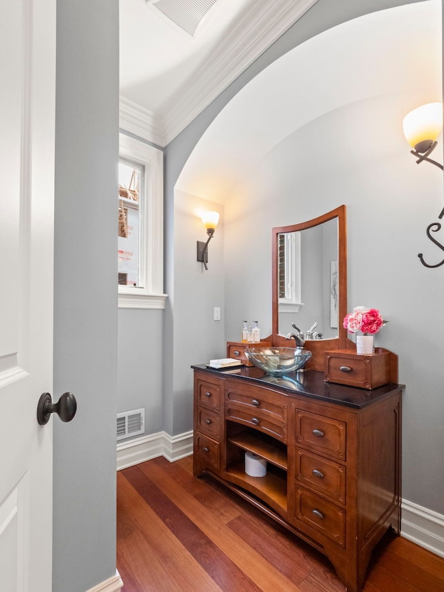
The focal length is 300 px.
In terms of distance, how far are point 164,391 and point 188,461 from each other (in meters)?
0.58

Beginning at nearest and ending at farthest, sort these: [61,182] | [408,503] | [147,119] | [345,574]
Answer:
[61,182], [345,574], [408,503], [147,119]

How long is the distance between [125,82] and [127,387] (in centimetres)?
228

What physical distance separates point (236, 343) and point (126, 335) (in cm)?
89

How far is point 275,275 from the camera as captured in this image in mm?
2332

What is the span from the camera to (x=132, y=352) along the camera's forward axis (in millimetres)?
2404

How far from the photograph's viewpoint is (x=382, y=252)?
67.4 inches

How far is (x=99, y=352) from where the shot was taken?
1.09 m

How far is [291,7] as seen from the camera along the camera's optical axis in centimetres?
156

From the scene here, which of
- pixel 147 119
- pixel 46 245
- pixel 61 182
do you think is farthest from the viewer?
pixel 147 119

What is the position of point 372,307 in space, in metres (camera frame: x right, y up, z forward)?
(0.89, -0.07, 1.75)

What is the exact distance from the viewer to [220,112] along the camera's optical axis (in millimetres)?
2078

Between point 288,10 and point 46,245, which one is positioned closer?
point 46,245

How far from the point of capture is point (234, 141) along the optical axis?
2330mm

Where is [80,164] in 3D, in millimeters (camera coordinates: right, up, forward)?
(-499, 461, 1045)

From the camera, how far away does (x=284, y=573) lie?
134 centimetres

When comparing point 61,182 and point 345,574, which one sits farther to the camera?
point 345,574

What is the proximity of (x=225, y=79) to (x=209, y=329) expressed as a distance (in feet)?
6.28

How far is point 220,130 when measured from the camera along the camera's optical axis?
7.29 feet

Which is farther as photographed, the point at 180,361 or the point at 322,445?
the point at 180,361

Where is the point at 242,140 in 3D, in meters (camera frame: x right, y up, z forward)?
(0.16, 1.21, 2.32)

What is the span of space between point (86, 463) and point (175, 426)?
1468mm

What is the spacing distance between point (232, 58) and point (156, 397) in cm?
255
